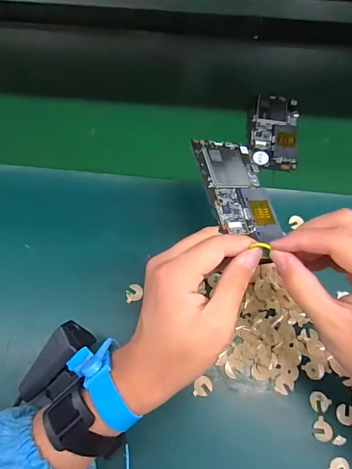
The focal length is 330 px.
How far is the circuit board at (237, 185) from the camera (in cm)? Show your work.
Edge pixels: (215, 141), (256, 241)
Real size ≈ 9.8 cm
Apparent size = √((256 − 215)² + (241 − 141)²) = 108 px
Depth = focal length × real size ÷ apparent size = 330 × 9.8 ÷ 108 = 29.9 cm
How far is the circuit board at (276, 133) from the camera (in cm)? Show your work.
Edge pixels: (273, 95), (273, 169)
Real size ≈ 10.2 cm
Apparent size = 169 − 95 = 74 px
Depth = focal length × real size ÷ apparent size = 330 × 10.2 ÷ 74 = 45.5 cm
